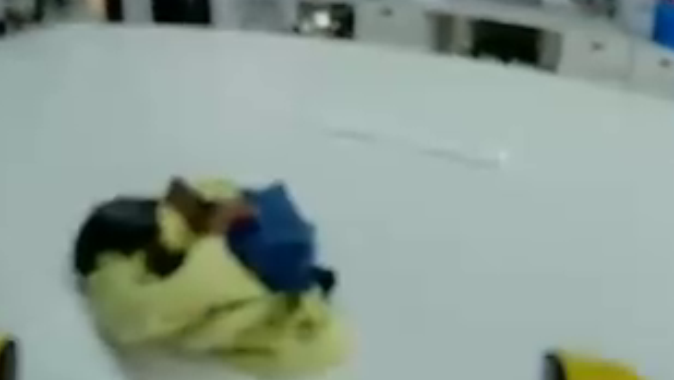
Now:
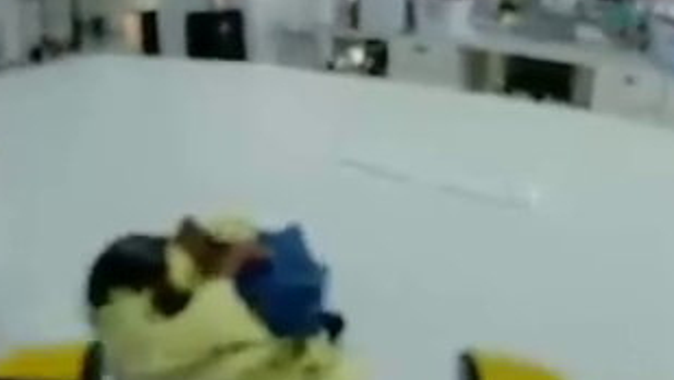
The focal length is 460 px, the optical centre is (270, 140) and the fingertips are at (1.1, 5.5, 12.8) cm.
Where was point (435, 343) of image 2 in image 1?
[422, 300]
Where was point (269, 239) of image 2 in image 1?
[254, 197]
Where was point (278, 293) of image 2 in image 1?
[268, 250]
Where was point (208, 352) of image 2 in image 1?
[202, 313]
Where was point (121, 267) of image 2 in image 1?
[108, 232]
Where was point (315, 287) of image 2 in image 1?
[304, 243]
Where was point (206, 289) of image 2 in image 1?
[199, 247]
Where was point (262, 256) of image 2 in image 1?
[249, 215]
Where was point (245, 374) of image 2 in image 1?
[241, 333]
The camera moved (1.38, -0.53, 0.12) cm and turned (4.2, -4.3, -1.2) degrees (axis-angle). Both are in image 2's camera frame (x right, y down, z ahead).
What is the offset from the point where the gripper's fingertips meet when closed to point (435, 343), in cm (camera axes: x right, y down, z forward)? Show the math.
Match in image 1: (422, 300)
Lens distortion: too large to triangulate
Depth by eye ≈ 29.7 cm
Right of the camera ≈ 12.0 cm
Down from the camera ≈ 14.8 cm
Offset = (right, down, depth) − fingertips = (12.0, 14.8, 29.7) − (1.1, 5.5, 12.8) = (10.9, 9.3, 16.9) cm
Between the fingers? no
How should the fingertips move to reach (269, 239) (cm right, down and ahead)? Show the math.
Match in image 1: (254, 197)
Lens distortion: small
With the camera's turn undone = (254, 197) rotated by (-4.2, 4.3, 1.2) degrees = (287, 232)
Shift in x = 287 − 269 = 18 px
Pixels from centre = 287 − 270 = 17 px
Depth = (focal length × move right − pixels from centre × move ahead) / shift = (460 × 1.38 − 17 × 0.12) / 18 = (634.8 − 2.04) / 18 = 632.76 / 18 = 35.2 cm
Right of the camera = (x − centre x) × depth / focal length = (269 − 270) × 35.2 / 460 = -0.1 cm
Down from the camera = (y − centre y) × depth / focal length = (239 − 140) × 35.2 / 460 = 7.6 cm
Offset = (right, down, depth) − fingertips = (-0.1, 7.6, 35.2) − (1.1, 5.5, 12.8) = (-1.2, 2.1, 22.4) cm
Between the fingers? no
